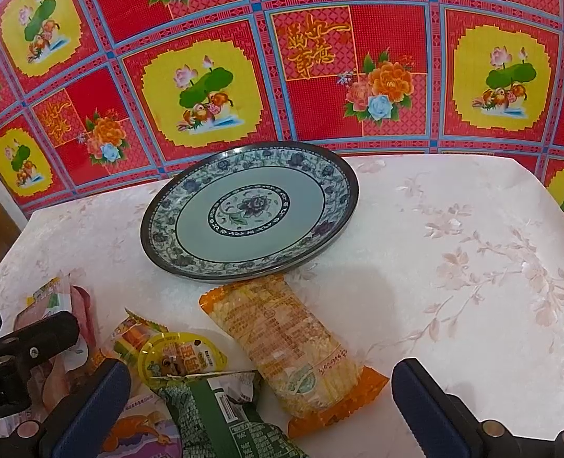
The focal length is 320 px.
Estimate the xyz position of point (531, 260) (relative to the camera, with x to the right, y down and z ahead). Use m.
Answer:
(0.170, 0.015, 0.169)

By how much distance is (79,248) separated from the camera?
0.277 metres

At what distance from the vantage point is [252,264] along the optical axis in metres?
0.210

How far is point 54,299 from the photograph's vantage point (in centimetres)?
17.6

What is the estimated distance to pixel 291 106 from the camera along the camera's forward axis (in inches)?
11.32

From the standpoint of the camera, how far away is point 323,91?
0.898 ft

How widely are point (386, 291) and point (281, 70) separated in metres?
0.206

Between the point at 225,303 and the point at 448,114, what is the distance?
10.44 inches

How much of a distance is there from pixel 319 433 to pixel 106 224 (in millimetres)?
282

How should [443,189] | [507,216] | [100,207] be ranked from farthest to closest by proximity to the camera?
[100,207] > [443,189] > [507,216]

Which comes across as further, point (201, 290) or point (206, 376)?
point (201, 290)

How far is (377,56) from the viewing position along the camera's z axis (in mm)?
243

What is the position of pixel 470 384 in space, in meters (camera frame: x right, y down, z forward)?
(0.096, 0.074, 0.127)

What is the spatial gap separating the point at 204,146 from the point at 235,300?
20.3 cm

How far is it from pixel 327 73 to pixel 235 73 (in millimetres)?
82

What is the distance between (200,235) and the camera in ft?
0.805

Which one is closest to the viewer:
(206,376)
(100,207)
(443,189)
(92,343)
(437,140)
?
(206,376)

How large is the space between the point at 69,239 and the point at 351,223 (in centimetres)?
28.8

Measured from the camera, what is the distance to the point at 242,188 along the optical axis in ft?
0.940

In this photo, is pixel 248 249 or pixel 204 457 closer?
pixel 204 457

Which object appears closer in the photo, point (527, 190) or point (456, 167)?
point (527, 190)

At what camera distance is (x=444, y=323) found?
0.512ft

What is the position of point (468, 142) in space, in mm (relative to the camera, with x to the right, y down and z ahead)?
(192, -94, 283)
